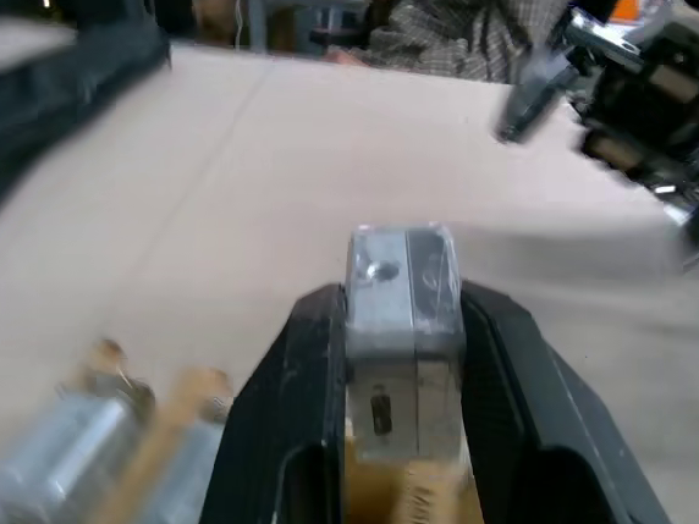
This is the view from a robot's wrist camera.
- Locate a checked shirt with one point.
- 485,29
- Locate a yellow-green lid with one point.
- No yellow-green lid in this image
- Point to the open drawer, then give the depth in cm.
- Open drawer not found
- In this picture, how far from the camera is the spot at 419,400? Round it.
- 9 centimeters
